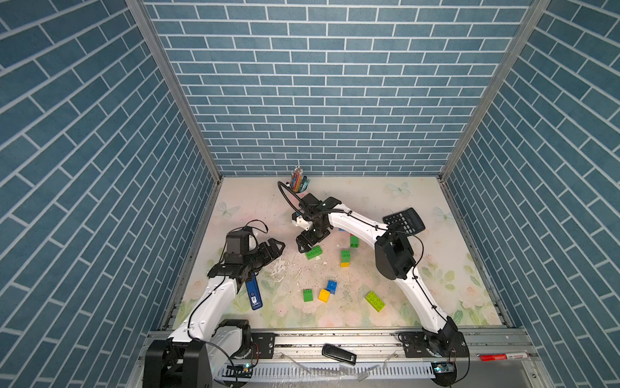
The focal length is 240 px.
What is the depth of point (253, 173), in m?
1.267
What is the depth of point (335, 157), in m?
1.177
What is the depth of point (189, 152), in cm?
102.5
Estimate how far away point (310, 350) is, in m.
0.748
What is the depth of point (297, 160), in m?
1.199
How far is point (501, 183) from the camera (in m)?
0.879
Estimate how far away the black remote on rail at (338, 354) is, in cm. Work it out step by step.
Opposite edges: (321, 347), (356, 360)
True span ≈ 10.6 cm
Apparent span = √((356 - 321)² + (360 - 347)²) = 37 px
Distance = focal length × true span / apparent span = 240 × 10.6 / 37 = 68.8 cm
